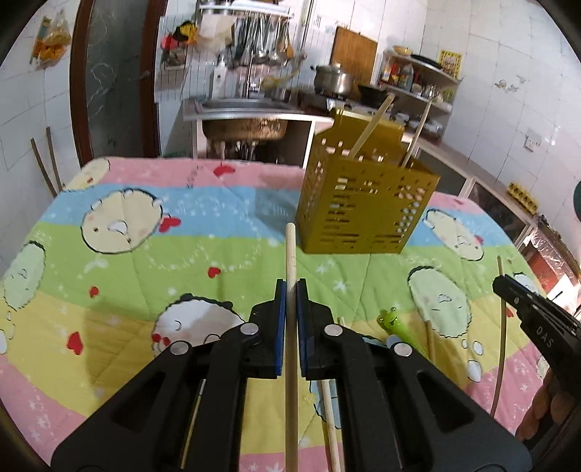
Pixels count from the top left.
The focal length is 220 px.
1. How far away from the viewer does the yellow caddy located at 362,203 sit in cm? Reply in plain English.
It's about 23.8 centimetres away.
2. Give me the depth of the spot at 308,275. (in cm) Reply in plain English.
Close to 24.9 centimetres.
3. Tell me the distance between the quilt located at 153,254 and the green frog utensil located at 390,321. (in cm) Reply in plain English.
Straight line: 27.2 centimetres.
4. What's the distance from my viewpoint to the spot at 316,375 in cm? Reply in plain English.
Looks like 6.1 centimetres.
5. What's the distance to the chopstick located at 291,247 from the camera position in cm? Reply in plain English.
About 13.7 centimetres.
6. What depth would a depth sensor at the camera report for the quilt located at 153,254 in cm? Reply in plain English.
Roughly 22.6 centimetres from the viewpoint.
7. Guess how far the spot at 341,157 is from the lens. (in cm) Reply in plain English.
Maybe 19.9 centimetres.
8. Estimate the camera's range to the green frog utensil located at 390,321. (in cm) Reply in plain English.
That's 20.2 centimetres.
